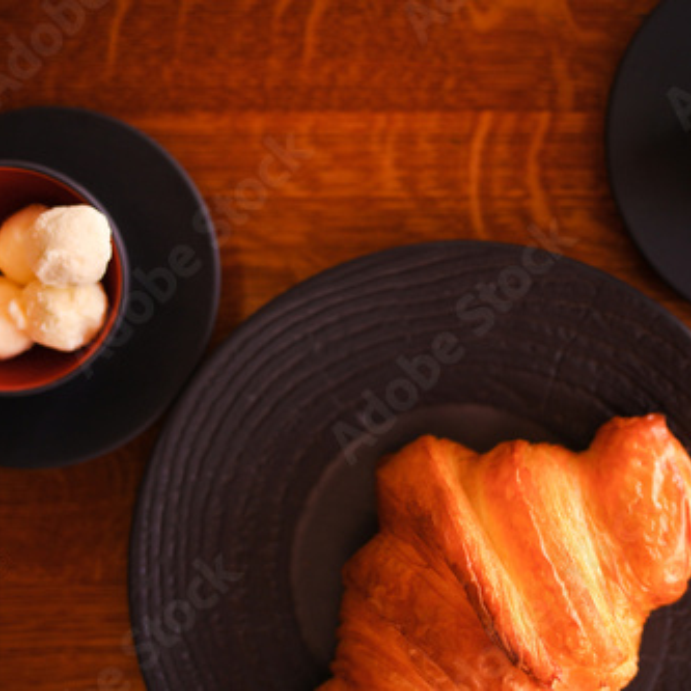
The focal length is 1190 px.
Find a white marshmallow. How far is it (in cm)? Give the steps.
Pixel: (63, 314)
Endpoints: (25, 314), (104, 314)
Apparent size = 104 - 25 = 79 px
True size ≈ 2.5 cm
Distance = focal length · true size / apparent size = 1190 · 2.5 / 79 = 37.7 cm
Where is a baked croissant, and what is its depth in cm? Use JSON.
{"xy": [519, 561], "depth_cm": 38.8}
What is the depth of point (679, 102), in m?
0.41
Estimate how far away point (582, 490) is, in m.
0.40
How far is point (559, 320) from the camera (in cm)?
41.1
